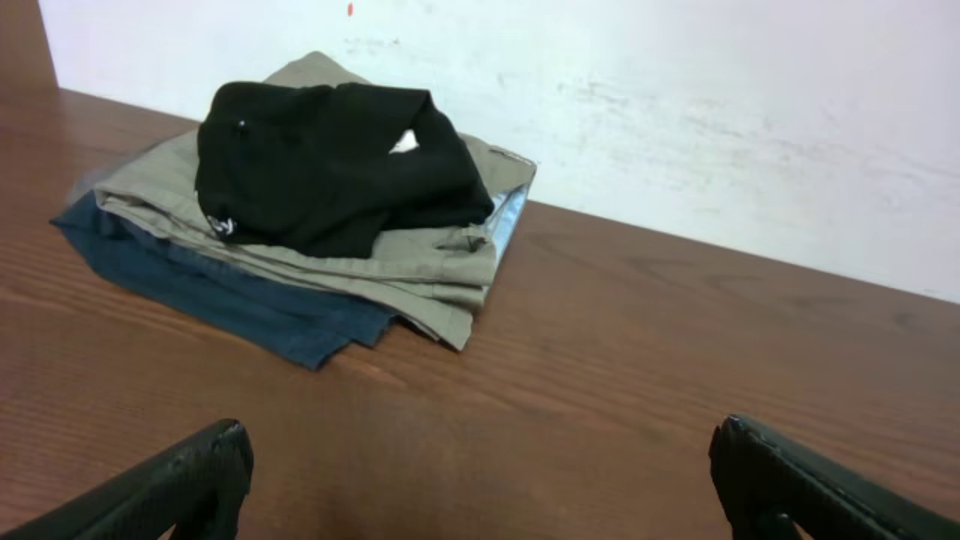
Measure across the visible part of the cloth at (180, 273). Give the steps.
Physical size ~ 21.9 cm
Edge pixels: (52, 223), (351, 340)
Apparent size = sqrt((351 - 52)**2 + (340 - 223)**2) = 321 px
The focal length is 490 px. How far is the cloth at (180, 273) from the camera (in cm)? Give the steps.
Distance from the camera = focal length * physical size / apparent size = 490 * 21.9 / 321 = 33.4 cm
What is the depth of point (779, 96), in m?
0.525
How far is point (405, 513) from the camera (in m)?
0.247
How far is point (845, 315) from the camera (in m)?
0.545
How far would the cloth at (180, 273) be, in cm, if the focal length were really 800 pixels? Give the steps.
Distance from the camera = focal length * physical size / apparent size = 800 * 21.9 / 321 = 54.6 cm
